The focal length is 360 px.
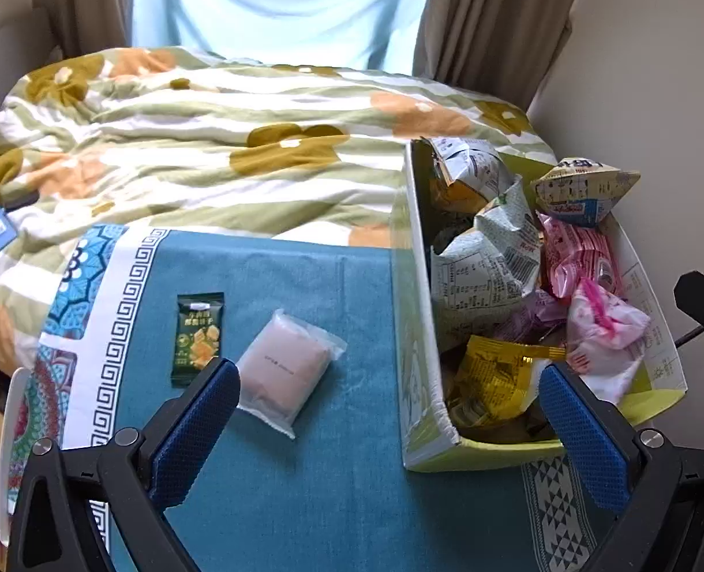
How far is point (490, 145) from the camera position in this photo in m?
0.313

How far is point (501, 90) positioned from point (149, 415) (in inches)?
63.57

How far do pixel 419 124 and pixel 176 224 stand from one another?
0.697 meters

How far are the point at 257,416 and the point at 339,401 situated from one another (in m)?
0.080

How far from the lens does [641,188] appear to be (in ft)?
2.364

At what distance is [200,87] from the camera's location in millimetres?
904

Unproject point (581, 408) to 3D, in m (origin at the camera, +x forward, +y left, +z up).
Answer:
(0.082, -0.064, -0.037)

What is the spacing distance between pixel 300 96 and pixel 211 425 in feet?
3.396

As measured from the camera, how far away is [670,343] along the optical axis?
246mm

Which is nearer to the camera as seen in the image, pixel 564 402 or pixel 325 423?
pixel 564 402

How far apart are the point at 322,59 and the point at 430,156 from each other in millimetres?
1209

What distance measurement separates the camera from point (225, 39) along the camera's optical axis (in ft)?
3.651

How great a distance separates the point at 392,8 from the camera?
1.069 meters

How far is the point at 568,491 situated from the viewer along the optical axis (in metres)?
0.280

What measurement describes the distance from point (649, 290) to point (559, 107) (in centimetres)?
117.4

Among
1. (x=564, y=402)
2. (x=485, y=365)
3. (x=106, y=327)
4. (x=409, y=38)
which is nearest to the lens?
(x=564, y=402)

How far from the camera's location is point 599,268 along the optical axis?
29.1 centimetres

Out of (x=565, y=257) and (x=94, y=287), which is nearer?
(x=565, y=257)

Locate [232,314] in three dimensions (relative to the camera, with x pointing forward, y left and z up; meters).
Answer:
(0.368, 0.128, -0.031)

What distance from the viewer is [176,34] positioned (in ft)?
3.479

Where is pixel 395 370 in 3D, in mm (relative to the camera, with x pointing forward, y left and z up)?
(354, -43, -86)

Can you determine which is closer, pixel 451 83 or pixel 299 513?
pixel 299 513

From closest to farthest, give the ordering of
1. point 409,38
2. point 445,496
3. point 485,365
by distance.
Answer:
1. point 485,365
2. point 445,496
3. point 409,38
